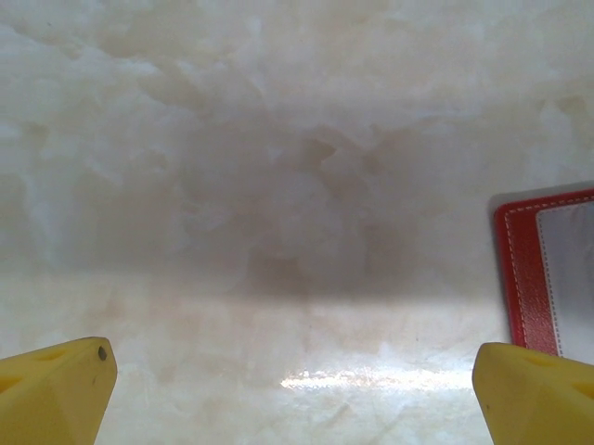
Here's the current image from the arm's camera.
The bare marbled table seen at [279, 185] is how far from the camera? 148 mm
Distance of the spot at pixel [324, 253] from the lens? 148 mm
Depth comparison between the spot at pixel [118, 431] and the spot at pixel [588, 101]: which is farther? the spot at pixel [118, 431]
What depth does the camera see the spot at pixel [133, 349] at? 158 mm
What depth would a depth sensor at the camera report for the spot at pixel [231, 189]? 150 mm
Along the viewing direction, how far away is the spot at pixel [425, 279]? 145 mm
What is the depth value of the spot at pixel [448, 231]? 143 mm
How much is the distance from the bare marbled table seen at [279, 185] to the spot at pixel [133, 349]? 96 mm
